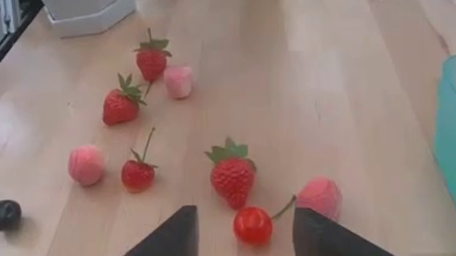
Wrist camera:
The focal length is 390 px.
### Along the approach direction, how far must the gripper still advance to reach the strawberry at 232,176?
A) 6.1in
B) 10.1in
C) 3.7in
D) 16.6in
A)

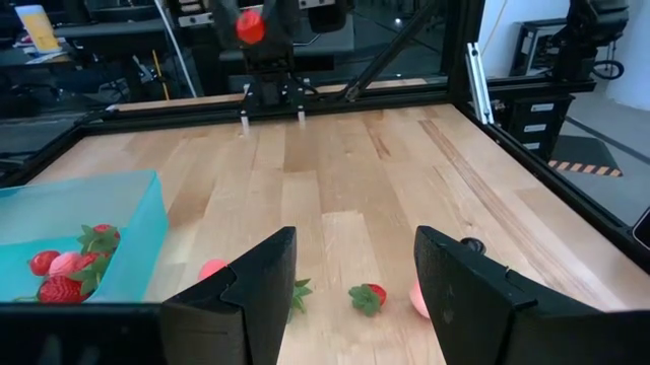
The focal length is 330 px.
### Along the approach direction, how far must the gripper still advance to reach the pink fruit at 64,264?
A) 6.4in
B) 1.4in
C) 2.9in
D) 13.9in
A)

